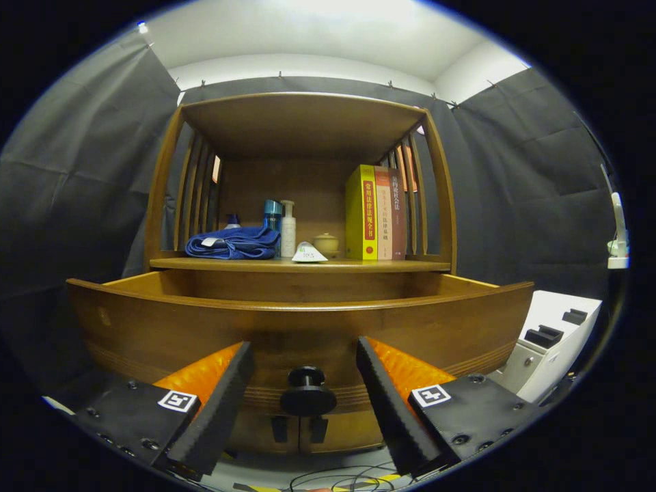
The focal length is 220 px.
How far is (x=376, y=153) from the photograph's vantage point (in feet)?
2.219

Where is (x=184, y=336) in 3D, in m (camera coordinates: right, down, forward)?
(-0.108, 0.080, 0.132)

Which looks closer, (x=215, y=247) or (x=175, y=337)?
(x=175, y=337)

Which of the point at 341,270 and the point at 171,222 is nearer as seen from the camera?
the point at 341,270

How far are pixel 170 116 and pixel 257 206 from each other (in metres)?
1.055

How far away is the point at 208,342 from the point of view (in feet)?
0.443

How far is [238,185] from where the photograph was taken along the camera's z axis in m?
0.693

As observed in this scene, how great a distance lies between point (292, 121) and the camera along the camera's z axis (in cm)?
48.3

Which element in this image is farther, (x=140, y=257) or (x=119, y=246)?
(x=140, y=257)

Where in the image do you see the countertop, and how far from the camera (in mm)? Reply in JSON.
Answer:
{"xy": [295, 266], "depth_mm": 333}

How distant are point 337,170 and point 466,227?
0.907 meters

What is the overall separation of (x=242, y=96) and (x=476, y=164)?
152.5cm

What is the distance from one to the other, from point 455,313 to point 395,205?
45.1 cm

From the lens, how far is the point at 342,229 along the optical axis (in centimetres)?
72.3

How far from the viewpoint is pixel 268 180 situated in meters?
0.708

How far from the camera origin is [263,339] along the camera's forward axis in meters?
0.141

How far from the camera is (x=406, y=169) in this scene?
0.561 metres

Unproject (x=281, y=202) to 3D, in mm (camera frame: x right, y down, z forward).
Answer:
(-135, -149, 645)
